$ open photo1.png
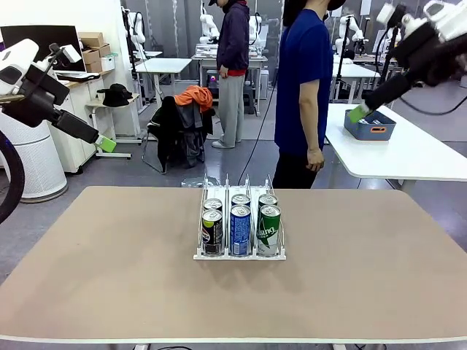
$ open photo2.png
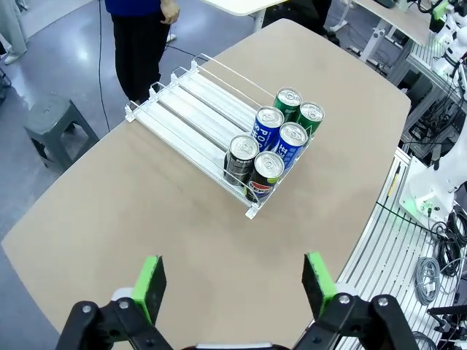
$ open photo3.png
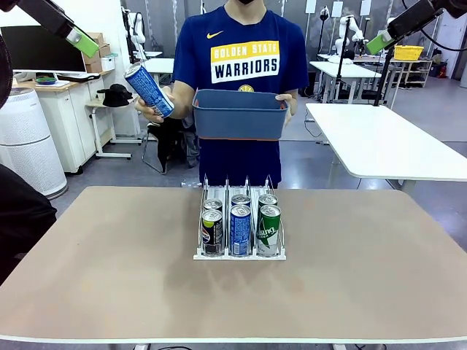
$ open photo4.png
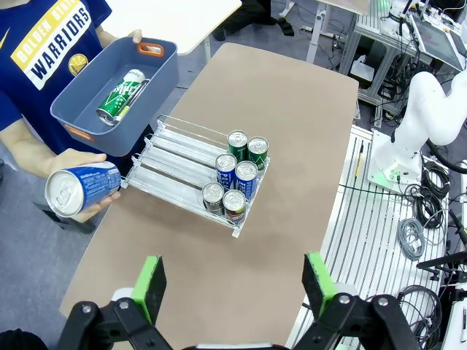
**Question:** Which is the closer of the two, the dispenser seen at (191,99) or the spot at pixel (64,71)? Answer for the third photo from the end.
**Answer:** dispenser seen at (191,99)

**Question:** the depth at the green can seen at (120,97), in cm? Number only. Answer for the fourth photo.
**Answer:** 50

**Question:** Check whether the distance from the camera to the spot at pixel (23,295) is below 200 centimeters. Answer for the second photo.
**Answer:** Yes

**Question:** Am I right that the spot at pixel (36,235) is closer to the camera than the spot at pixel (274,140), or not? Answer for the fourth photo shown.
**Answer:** No

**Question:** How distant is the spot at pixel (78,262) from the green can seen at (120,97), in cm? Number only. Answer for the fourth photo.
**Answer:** 147

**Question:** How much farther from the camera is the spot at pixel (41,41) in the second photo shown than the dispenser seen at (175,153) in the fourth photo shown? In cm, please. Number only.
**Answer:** 117

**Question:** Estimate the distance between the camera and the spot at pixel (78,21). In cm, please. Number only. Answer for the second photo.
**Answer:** 214

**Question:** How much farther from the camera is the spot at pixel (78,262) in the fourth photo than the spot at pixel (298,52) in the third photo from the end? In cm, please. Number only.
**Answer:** 68

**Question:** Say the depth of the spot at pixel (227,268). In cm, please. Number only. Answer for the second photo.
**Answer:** 47

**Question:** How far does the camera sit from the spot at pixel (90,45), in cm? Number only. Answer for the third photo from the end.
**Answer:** 197

